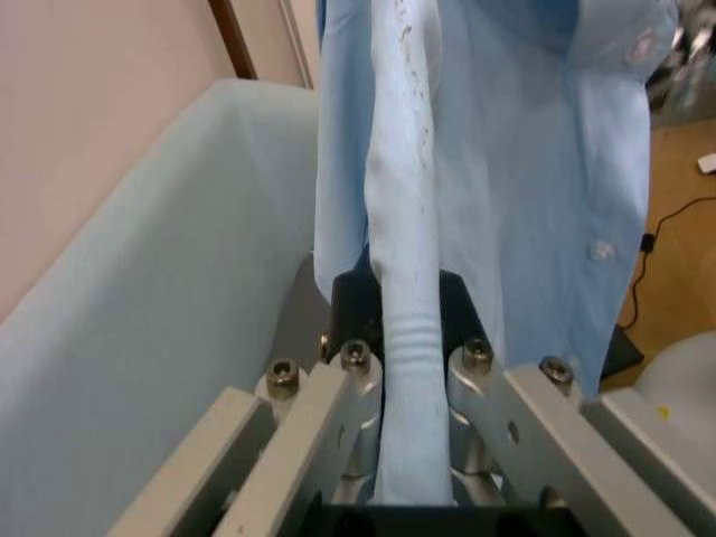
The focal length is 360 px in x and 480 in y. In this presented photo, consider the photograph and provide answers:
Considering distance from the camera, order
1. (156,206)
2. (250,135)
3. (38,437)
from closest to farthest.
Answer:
(38,437) → (156,206) → (250,135)

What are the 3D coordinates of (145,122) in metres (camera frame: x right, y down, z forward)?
(-0.378, -0.201, 0.653)

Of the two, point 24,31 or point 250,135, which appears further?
point 250,135

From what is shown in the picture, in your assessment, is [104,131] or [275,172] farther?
[275,172]

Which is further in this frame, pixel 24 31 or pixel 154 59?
pixel 154 59

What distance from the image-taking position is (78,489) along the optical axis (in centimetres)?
47.4

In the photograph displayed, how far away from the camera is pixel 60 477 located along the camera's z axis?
0.456 metres

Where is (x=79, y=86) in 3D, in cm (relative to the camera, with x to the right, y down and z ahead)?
(-42.0, -21.0, 55.0)

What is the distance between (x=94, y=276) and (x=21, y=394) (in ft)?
0.479

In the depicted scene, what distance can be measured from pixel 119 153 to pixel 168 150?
0.093 metres

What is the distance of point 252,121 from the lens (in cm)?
87.6

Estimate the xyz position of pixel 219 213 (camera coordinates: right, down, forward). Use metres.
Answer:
(-0.290, -0.092, 0.780)

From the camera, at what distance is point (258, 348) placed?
2.868 feet

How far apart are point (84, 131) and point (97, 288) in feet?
0.606

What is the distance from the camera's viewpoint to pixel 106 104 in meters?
0.588

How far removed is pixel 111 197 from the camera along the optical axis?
1.907 feet

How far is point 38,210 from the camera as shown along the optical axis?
49.2 cm

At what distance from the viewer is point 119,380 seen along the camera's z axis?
53.7cm

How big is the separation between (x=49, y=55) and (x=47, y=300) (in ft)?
0.866

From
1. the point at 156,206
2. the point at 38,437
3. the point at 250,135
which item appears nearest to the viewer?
the point at 38,437

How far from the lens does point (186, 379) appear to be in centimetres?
65.7

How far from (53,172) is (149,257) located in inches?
6.17

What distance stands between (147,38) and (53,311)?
15.97 inches
